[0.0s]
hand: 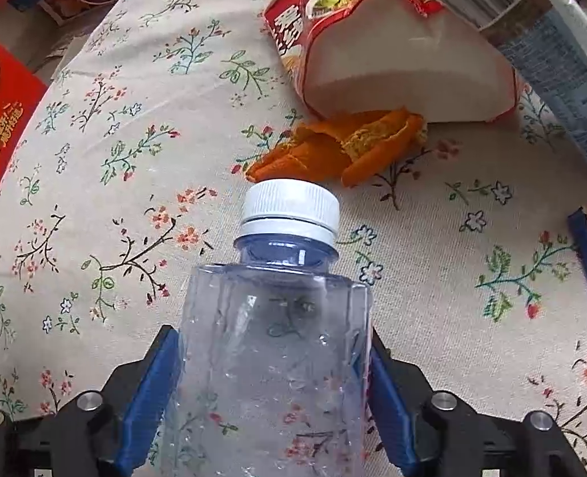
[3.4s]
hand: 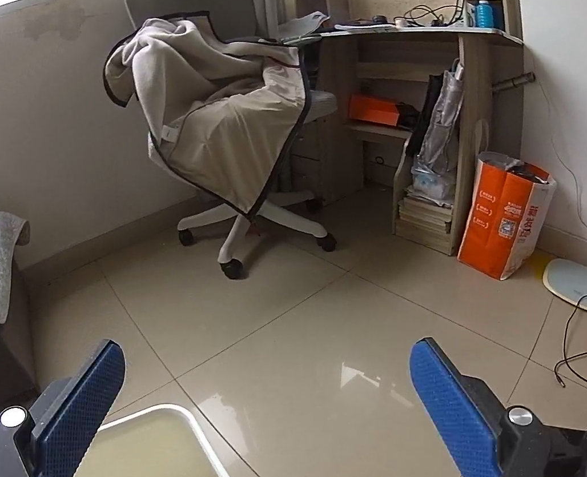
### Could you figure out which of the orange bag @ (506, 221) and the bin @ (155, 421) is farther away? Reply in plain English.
That's the orange bag.

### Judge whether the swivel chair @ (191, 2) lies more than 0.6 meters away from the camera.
yes

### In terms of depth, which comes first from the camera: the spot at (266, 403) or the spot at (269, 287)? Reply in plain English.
That's the spot at (266, 403).

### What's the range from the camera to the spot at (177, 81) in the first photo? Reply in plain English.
The depth is 0.187 meters.

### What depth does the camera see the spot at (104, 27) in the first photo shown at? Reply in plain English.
Roughly 0.256 meters from the viewpoint.

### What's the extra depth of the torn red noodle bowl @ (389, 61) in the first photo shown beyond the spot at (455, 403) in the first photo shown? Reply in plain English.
The torn red noodle bowl @ (389, 61) in the first photo shown sits 0.038 meters further back.

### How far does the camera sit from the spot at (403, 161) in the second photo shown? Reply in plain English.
The camera is 1.121 meters from the spot at (403, 161) in the second photo shown.

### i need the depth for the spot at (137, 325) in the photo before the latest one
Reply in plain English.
Estimated at 0.143 meters.

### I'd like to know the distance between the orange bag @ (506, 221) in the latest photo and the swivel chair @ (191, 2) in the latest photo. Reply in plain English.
1.276 meters or so.

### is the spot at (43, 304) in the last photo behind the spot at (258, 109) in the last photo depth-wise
yes

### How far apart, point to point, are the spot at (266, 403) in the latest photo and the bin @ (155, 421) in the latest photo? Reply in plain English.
Around 0.349 meters.

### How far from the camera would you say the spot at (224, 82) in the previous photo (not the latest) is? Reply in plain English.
Close to 0.176 meters.

